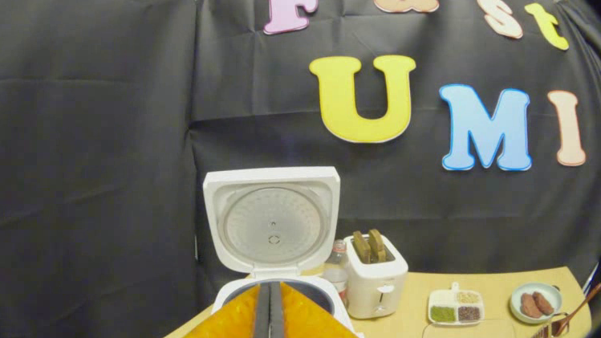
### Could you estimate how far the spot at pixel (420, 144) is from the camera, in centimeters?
79.6 centimeters

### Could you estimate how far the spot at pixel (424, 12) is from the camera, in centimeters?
70.9 centimeters

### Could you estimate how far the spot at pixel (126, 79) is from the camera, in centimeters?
70.9 centimeters

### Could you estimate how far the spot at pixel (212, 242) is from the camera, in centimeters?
103.9 centimeters

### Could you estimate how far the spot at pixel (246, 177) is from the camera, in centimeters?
45.7 centimeters

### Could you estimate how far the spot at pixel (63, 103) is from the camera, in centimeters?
49.2 centimeters

